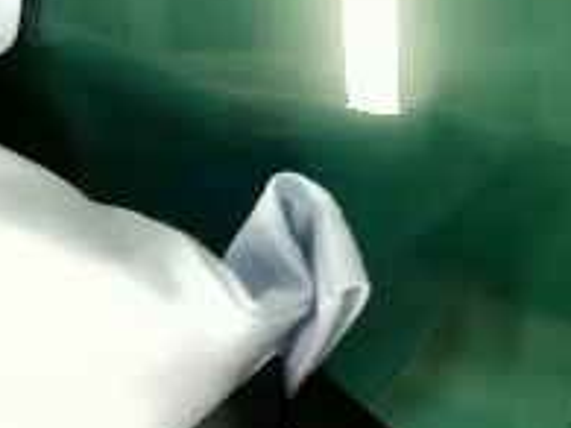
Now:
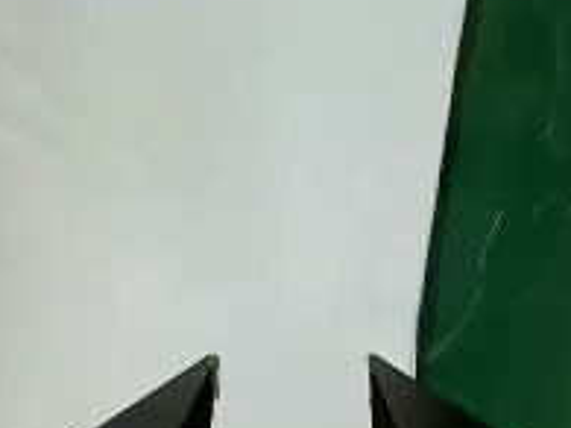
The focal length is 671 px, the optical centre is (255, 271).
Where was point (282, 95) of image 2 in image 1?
out of view
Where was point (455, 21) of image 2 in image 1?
out of view
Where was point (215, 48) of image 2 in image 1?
out of view
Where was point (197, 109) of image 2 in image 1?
out of view
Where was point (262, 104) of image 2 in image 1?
out of view
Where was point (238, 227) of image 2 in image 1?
out of view
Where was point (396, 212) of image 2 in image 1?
out of view
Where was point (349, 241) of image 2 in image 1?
out of view
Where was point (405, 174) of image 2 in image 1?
out of view
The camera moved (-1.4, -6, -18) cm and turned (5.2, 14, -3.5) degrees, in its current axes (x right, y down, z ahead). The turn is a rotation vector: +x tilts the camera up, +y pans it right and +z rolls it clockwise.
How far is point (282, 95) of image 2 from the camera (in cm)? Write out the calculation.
In image 1: out of view, so can't triangulate
Estimated depth: about 31.0 cm
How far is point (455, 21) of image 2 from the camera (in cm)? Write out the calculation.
In image 1: out of view, so can't triangulate
Estimated depth: about 28.1 cm
